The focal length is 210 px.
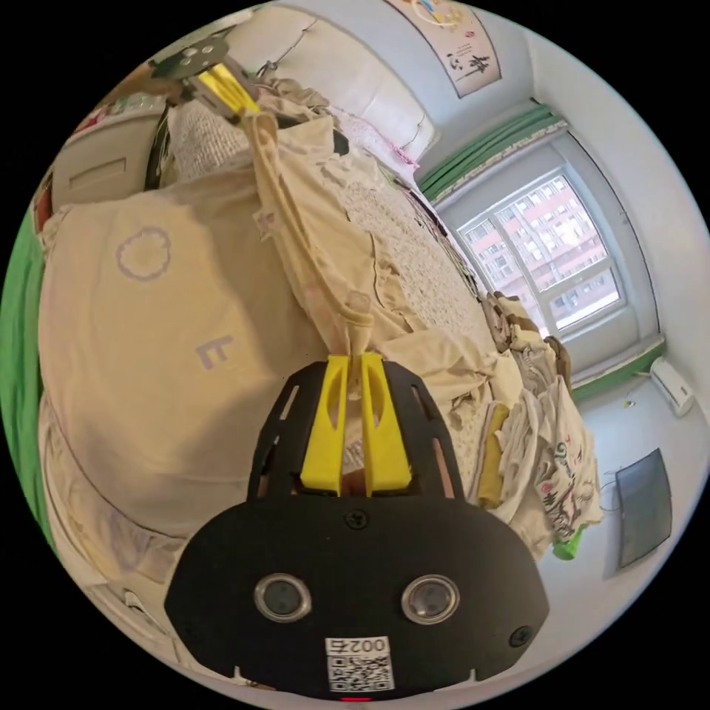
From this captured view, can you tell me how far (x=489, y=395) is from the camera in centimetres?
60.9

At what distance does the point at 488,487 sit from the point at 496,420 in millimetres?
212

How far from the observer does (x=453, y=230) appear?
2417mm

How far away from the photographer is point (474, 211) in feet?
7.043

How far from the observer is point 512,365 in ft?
2.250

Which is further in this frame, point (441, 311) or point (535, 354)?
point (535, 354)

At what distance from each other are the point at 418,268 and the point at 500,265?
2.818 m

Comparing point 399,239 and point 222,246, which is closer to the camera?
point 222,246

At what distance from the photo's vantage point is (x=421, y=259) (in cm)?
64.8

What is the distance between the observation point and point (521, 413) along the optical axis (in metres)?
0.450

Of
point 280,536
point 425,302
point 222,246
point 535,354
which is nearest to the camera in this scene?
point 280,536

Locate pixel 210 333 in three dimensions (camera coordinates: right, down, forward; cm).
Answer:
(-16.1, -3.0, 19.4)

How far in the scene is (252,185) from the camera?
9.92 inches

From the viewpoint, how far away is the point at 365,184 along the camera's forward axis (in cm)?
58.9

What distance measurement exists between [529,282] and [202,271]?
11.493ft

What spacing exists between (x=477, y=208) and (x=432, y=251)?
7.840 ft

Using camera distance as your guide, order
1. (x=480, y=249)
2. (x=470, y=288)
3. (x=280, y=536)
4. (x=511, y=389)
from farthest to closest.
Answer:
(x=480, y=249) → (x=470, y=288) → (x=511, y=389) → (x=280, y=536)

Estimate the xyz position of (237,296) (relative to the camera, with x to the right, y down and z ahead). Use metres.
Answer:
(-0.148, -0.079, 0.225)

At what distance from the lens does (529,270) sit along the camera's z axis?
2191 mm

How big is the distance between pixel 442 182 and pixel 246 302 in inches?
123.94

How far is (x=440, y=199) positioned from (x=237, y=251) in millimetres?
3004

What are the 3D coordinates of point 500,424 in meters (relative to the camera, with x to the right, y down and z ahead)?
(0.381, 0.172, 0.468)

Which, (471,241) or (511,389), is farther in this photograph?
(471,241)
